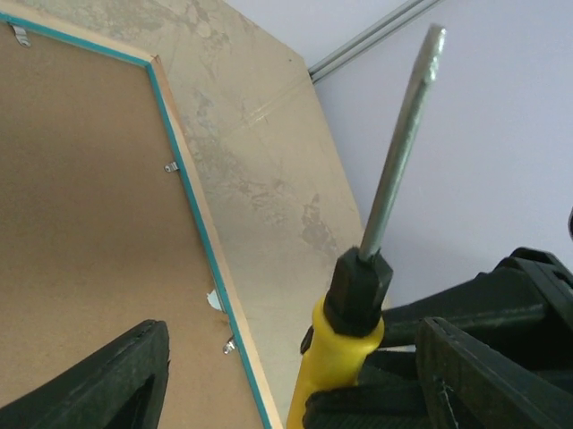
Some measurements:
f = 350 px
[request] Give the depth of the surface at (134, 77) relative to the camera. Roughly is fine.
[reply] 14 in.
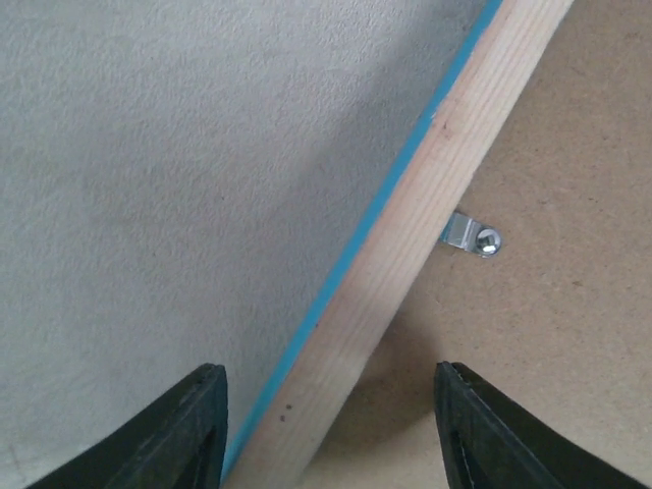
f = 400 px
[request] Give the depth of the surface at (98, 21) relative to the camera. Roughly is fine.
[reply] 4 in.
